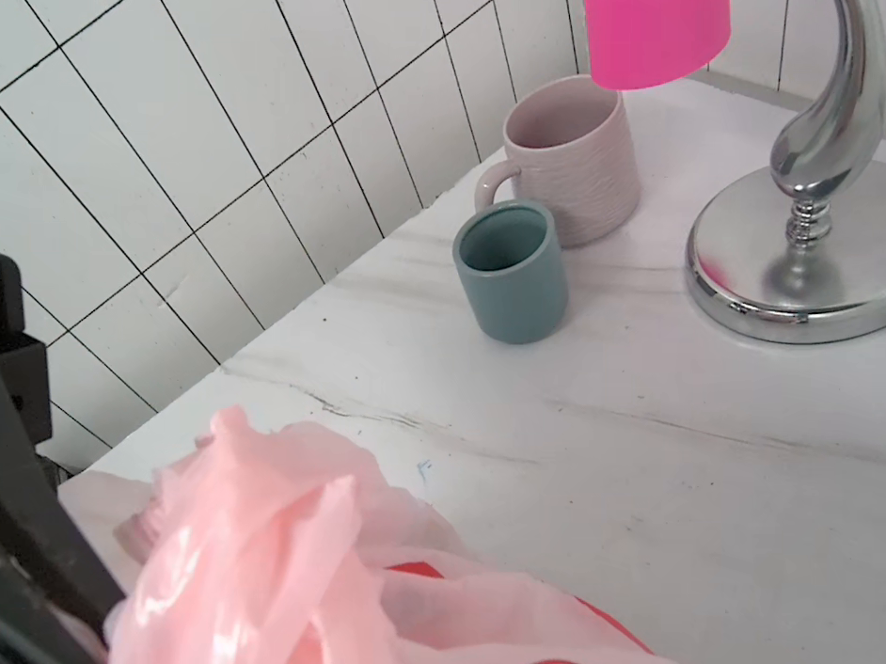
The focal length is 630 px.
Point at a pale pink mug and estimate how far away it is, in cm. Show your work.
Position in the image: (574, 176)
Edge pixels: (504, 129), (640, 189)
Span in pixels = √((640 − 504)² + (189 − 129)²) = 149 px
Actual span ≈ 11.7 cm
Distance = focal length × actual span / span in pixels = 630 × 11.7 / 149 = 49.5 cm
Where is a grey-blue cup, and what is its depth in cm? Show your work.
Position in the image: (486, 254)
Edge pixels: (462, 284), (561, 262)
Span in pixels = √((561 − 462)² + (284 − 262)²) = 101 px
Actual span ≈ 7.0 cm
Distance = focal length × actual span / span in pixels = 630 × 7.0 / 101 = 43.7 cm
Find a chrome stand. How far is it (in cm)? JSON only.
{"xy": [818, 243], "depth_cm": 41.1}
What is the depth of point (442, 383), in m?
0.495
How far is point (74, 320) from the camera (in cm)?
56.4
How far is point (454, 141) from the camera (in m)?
0.672
